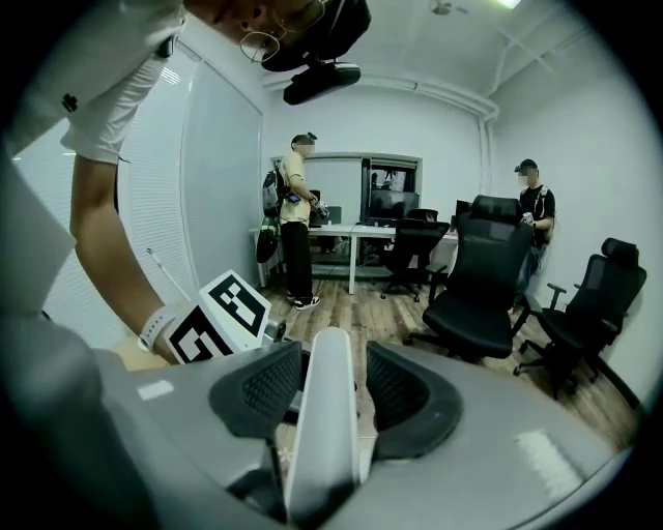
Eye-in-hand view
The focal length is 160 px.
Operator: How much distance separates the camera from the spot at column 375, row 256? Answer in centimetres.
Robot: That's 264.2 centimetres.
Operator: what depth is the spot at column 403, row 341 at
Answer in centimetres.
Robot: Roughly 111.9 centimetres from the viewpoint.
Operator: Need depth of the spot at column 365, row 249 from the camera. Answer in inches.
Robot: 102.7 inches, roughly.
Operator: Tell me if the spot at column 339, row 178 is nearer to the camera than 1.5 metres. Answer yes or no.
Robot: No.
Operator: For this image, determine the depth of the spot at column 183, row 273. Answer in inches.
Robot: Estimated at 36.6 inches.
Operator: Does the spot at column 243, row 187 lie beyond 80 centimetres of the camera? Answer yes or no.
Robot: Yes.
